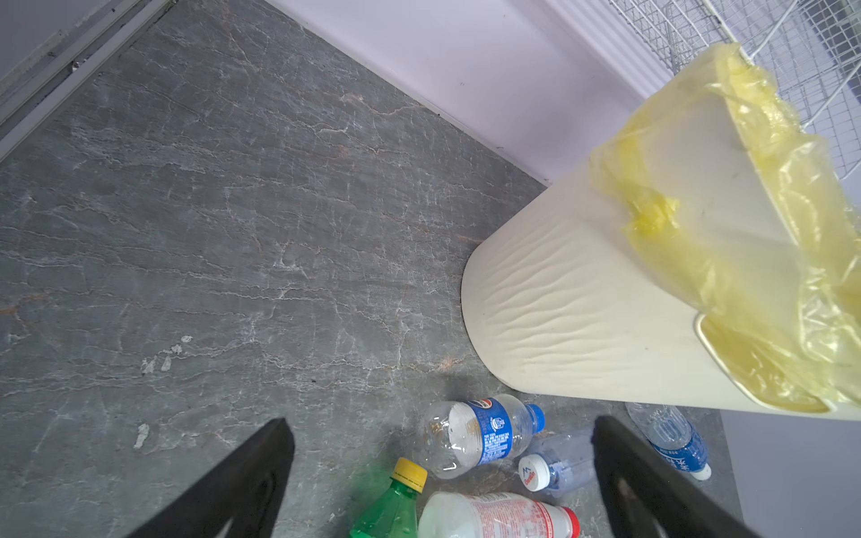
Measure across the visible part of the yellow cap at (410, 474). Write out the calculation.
Real size ≈ 3.0 cm
Opposite edges: (395, 466), (425, 482)
Size in the image = √((425 − 395)² + (482 − 466)²) = 34 px
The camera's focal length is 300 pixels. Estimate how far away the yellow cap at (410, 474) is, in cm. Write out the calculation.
Distance from the camera = focal length × real size ÷ size in the image = 300 × 3.0 ÷ 34 = 26.5 cm
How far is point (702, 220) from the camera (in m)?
0.166
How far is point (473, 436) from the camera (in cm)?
29.1
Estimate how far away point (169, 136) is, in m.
0.299
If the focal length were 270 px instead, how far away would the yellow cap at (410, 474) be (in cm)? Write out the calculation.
Distance from the camera = focal length × real size ÷ size in the image = 270 × 3.0 ÷ 34 = 23.8 cm
